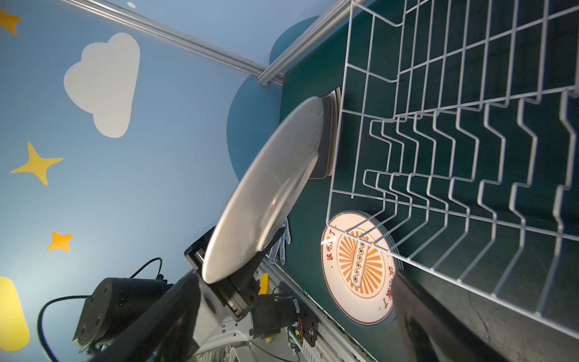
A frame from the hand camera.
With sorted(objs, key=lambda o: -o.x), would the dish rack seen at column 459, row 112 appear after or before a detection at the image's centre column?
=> Before.
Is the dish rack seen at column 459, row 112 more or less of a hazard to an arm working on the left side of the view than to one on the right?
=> Less.
